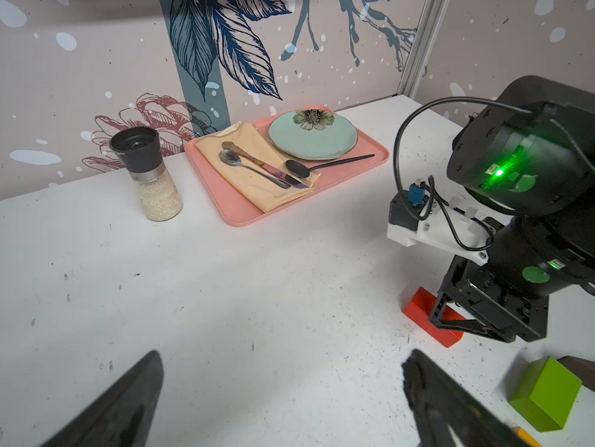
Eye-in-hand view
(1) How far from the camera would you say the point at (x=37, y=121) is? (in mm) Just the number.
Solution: 393
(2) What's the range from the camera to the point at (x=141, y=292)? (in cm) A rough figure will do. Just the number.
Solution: 33
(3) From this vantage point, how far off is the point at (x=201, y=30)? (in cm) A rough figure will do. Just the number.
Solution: 45
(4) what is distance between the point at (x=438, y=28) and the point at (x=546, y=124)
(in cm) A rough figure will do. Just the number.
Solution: 72
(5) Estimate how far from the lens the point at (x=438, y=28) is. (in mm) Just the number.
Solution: 681
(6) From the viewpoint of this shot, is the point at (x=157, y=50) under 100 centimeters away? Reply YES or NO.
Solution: YES.
